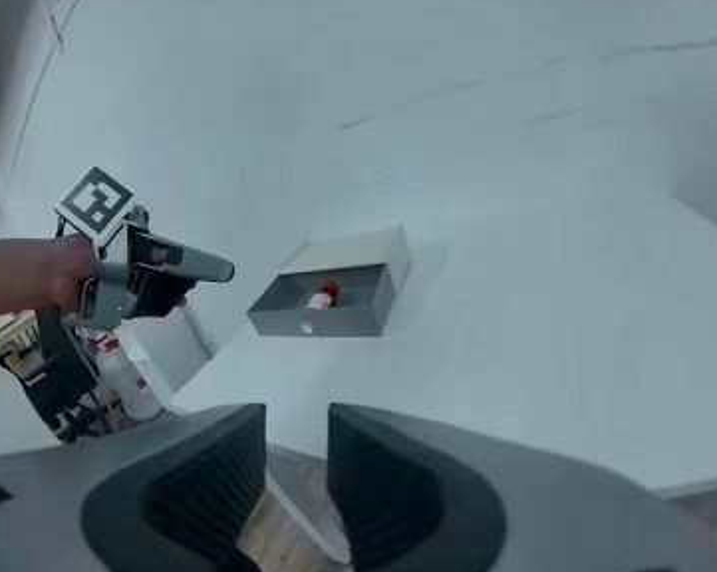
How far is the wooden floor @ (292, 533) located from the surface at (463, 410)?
845 mm
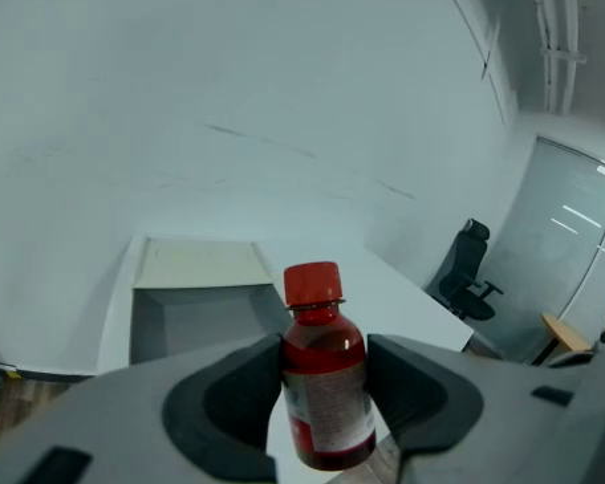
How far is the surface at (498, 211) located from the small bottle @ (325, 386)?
2558 mm
